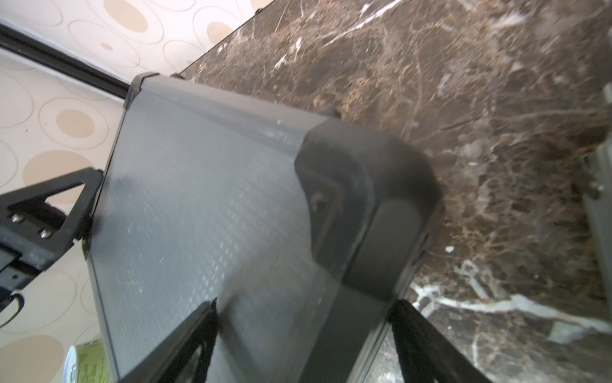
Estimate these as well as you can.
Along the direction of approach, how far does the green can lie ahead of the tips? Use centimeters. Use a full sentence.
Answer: Depth-wise, along the approach, the green can lies in front of the fingers by 10.8 centimetres.
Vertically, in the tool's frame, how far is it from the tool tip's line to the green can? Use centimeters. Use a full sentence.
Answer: In the tool frame, the up-or-down offset from the tool line to the green can is 27.5 centimetres down.
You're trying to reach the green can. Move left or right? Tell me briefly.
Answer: The green can is positioned to the gripper's left.
